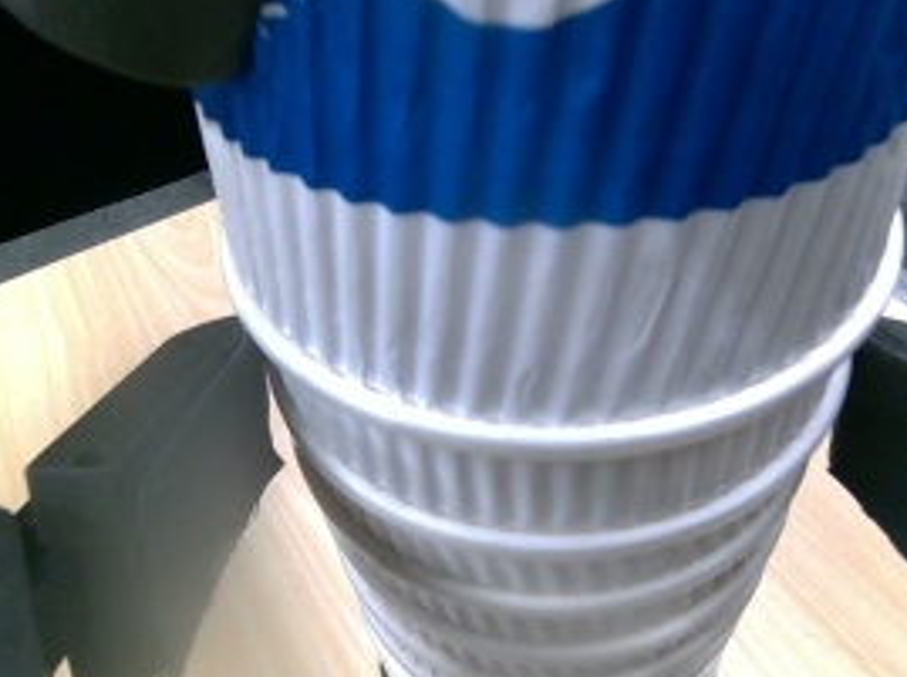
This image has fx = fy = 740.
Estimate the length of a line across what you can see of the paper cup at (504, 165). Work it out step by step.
Actual size ≈ 5.6 cm
Edge pixels: (214, 165), (905, 165)
Size in pixels = 905 - 214 = 691 px
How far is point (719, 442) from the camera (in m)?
0.066
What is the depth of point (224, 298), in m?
0.491
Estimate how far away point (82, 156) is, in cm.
135.5
